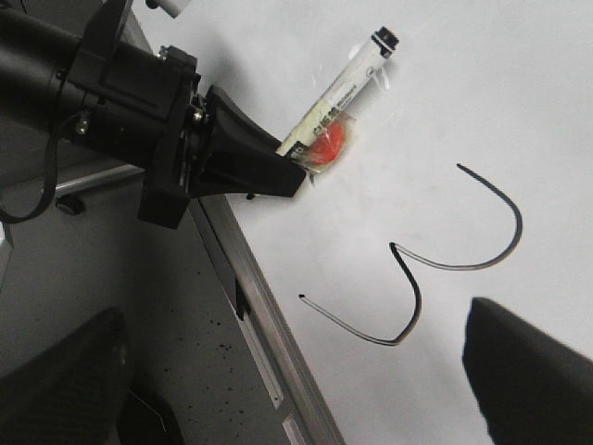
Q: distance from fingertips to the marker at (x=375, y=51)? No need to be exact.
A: Close to 21 cm.
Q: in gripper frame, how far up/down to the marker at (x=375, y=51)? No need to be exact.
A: Go 7 cm up.
